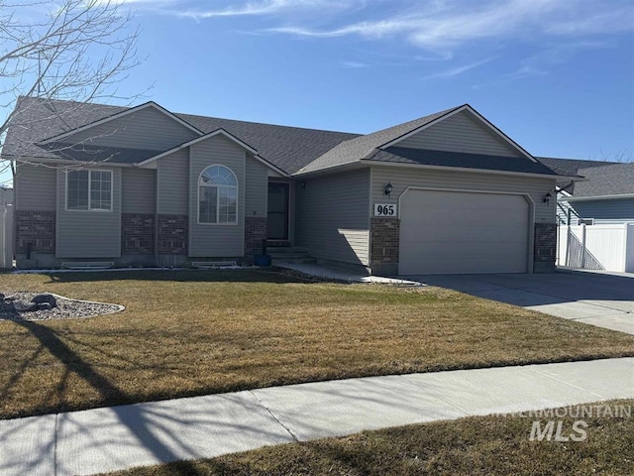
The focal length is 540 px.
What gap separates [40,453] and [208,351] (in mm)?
2659

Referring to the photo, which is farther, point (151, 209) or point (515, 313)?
point (151, 209)

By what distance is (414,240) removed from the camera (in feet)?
51.4

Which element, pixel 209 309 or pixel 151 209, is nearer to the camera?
pixel 209 309

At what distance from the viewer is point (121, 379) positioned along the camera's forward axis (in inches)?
205

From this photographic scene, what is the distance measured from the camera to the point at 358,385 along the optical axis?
541cm

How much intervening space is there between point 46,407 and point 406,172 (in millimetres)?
12354

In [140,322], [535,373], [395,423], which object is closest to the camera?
[395,423]

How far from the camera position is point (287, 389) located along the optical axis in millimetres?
5211

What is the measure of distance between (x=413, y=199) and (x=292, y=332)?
9.14 meters

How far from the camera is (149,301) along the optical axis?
9695 mm

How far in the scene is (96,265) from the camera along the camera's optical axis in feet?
52.5

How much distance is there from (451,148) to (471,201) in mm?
1775

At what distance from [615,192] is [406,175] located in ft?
41.5

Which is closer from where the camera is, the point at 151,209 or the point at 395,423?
the point at 395,423

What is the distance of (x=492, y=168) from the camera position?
16.0m

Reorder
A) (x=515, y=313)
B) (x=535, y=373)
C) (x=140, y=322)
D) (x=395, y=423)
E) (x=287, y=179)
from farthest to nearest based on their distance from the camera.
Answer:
(x=287, y=179)
(x=515, y=313)
(x=140, y=322)
(x=535, y=373)
(x=395, y=423)

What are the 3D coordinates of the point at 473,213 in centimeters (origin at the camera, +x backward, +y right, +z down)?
(-1647, 480, -75)

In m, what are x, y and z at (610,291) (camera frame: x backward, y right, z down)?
(-13.38, 7.34, 1.32)

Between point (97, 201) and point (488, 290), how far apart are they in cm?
1139

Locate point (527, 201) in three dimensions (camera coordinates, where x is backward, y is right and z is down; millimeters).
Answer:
(-17281, 6793, -1167)

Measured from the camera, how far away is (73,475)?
344cm

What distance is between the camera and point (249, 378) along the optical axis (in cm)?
538
